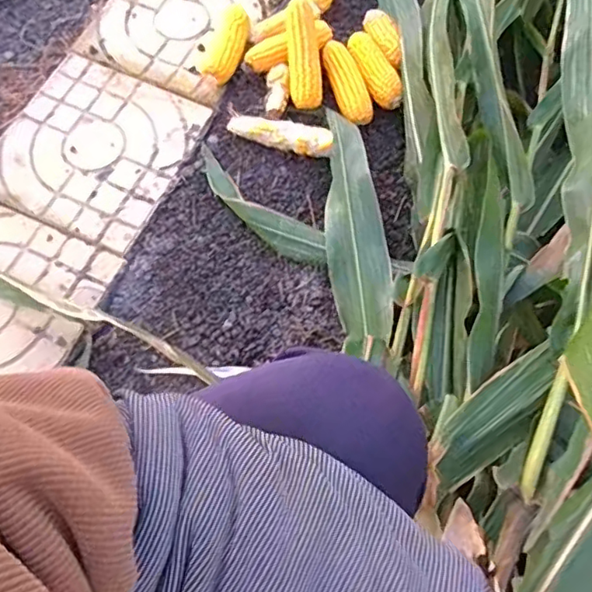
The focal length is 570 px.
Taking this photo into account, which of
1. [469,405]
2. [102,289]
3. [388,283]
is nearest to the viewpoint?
[469,405]

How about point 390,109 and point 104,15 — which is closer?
point 390,109

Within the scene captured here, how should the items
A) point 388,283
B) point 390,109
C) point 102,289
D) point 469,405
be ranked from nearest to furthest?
point 469,405
point 388,283
point 102,289
point 390,109

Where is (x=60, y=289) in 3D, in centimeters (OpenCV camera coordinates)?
(-33.2, -1.0, 81.6)

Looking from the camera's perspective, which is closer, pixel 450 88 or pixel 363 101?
pixel 450 88

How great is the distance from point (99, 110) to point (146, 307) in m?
0.352

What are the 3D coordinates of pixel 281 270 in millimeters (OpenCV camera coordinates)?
(-20, -37, 820)

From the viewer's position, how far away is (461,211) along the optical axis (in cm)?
75.8

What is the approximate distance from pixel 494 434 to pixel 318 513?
0.352 metres

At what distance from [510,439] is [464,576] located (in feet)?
1.131

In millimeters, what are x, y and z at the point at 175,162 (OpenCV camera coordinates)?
(-186, -207, 883)

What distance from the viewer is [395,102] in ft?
2.928

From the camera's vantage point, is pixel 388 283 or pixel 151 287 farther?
pixel 151 287

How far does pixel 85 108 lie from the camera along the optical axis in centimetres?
92.4

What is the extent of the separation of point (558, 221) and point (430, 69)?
289 millimetres

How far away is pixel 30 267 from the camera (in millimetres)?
827

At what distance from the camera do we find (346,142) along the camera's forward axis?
32.81 inches

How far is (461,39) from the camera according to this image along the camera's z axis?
800 mm

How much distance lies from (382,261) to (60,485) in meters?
0.600

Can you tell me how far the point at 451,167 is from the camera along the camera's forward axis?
73.9 cm

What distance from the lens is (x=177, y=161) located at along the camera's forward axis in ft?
2.895

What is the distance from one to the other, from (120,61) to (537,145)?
687mm

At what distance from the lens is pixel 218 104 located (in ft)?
3.038
